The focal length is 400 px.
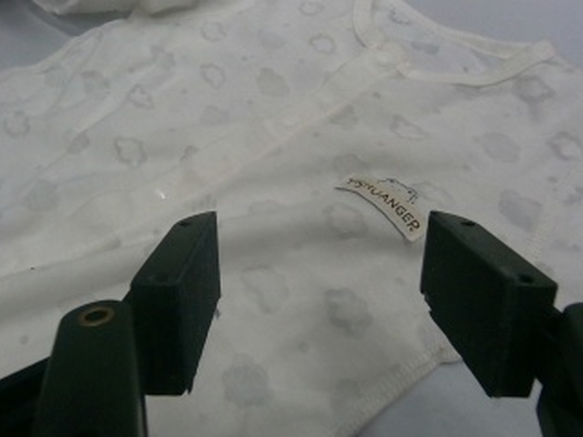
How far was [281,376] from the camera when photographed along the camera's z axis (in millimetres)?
130

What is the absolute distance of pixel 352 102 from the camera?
191mm

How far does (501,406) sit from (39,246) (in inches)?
6.92

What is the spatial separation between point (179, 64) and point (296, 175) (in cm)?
10.3

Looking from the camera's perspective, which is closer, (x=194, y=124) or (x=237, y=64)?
(x=194, y=124)

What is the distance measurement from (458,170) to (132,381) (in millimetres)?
157

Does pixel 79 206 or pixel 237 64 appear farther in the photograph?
pixel 237 64

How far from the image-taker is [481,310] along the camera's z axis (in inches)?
3.00

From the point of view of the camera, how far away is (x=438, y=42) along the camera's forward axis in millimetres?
220

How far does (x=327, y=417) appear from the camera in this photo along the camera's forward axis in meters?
0.12

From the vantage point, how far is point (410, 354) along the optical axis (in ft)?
0.43

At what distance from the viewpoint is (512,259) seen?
7.6cm

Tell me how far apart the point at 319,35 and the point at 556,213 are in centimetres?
15.1

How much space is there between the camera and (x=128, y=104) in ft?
0.66

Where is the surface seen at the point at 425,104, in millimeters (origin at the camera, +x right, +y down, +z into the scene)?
(65, -55, 193)

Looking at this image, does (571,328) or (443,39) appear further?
(443,39)

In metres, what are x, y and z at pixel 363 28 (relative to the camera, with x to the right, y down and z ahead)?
(0.042, -0.110, 0.229)

